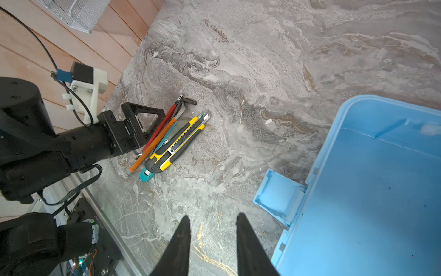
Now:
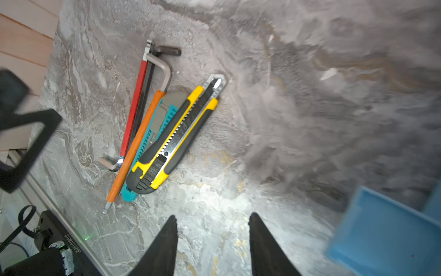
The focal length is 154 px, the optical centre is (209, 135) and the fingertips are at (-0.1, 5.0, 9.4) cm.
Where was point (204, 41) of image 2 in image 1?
[209, 98]
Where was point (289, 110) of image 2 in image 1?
[249, 138]
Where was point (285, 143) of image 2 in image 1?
[246, 155]
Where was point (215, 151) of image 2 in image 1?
[209, 158]
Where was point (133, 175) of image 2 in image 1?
[150, 160]
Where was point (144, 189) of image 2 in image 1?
[155, 170]
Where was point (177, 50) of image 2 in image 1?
[195, 102]
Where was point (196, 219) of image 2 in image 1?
[193, 200]
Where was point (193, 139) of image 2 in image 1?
[189, 144]
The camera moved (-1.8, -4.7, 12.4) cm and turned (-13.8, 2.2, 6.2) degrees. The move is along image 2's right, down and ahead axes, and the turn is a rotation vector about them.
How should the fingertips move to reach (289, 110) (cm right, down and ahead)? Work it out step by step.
Same point in image 1: (249, 138)
Lens distortion: small
With the camera's turn undone = (249, 138) rotated by (13.8, -2.2, -6.2) degrees = (242, 96)
Parallax in x = 242 - 289 = -47 px
Pixels from centre = 242 - 209 = 33 px
Depth = (focal length * move right - pixels from centre * move ahead) / parallax = (154 * (-1.8) - 33 * 12.4) / (-47) = (-277.2 - 409.2) / (-47) = -686.4 / (-47) = 14.6 cm
Right of the camera ~ 7.6 cm
Down from the camera ~ -2.2 cm
Offset = (right, down, depth) - fingertips = (7.6, -2.2, 14.6) - (-0.1, 5.0, 9.4) = (7.7, -7.2, 5.2) cm
Between the fingers? no
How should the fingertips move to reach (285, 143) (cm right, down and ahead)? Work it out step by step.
Same point in image 1: (246, 155)
Lens distortion: small
With the camera's turn undone = (246, 155) rotated by (13.8, -2.2, -6.2) degrees = (240, 114)
Parallax in x = 240 - 285 = -45 px
Pixels from centre = 240 - 209 = 31 px
Depth = (focal length * move right - pixels from centre * move ahead) / parallax = (154 * (-1.8) - 31 * 12.4) / (-45) = (-277.2 - 384.4) / (-45) = -661.6 / (-45) = 14.7 cm
Right of the camera = (x - centre x) * depth / focal length = (285 - 209) * 14.7 / 154 = 7.3 cm
Down from the camera = (y - centre y) * depth / focal length = (143 - 135) * 14.7 / 154 = 0.8 cm
Offset = (right, down, depth) - fingertips = (7.3, 0.8, 14.7) - (-0.1, 5.0, 9.4) = (7.4, -4.2, 5.3) cm
Between the fingers? no
